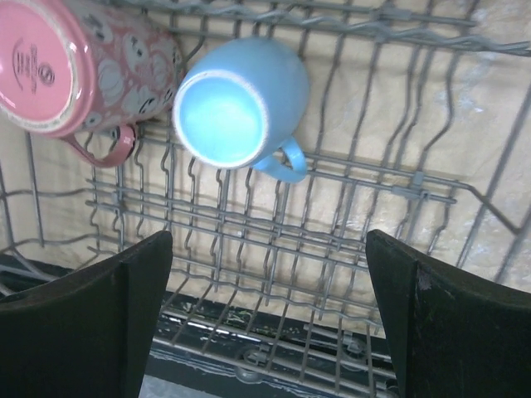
Input: Seen through the front of a slide of this image, which side holds the salmon mug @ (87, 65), right or left?
A. left B. right
Output: A
Input: If the salmon mug were dragged vertically to the bottom of the photo, would the bottom-right quarter contain it?
A. yes B. no
Output: B
